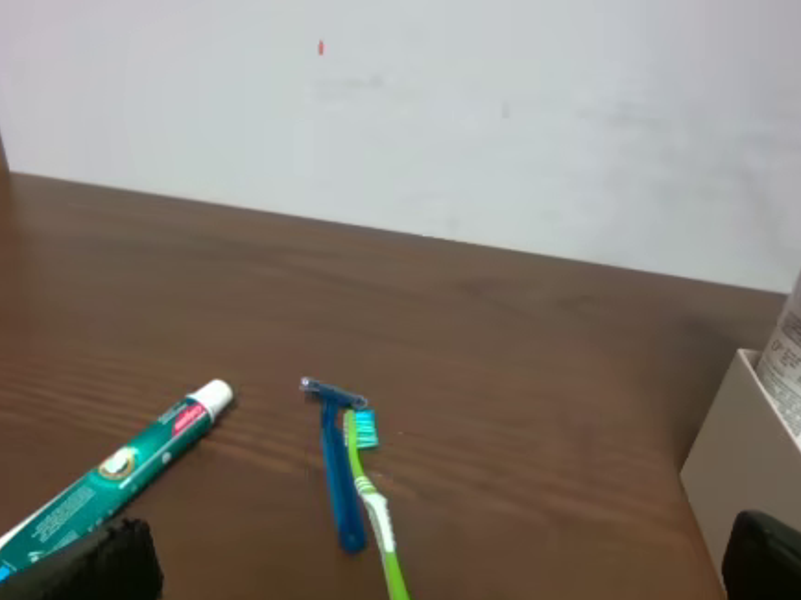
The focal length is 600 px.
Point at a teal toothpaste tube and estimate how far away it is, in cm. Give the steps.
Location: (93, 499)
Endpoints: (90, 471), (119, 509)
Size in the image = √((119 - 90)² + (509 - 471)²) = 48 px
Real size ≈ 2.4 cm
Depth = focal length · real size / size in the image = 600 · 2.4 / 48 = 30.0 cm
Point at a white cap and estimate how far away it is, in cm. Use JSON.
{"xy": [215, 394], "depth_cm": 34.7}
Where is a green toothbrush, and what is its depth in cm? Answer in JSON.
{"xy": [358, 418], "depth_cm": 36.0}
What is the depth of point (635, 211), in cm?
57.6
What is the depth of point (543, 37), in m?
0.51
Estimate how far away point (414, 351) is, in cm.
44.4
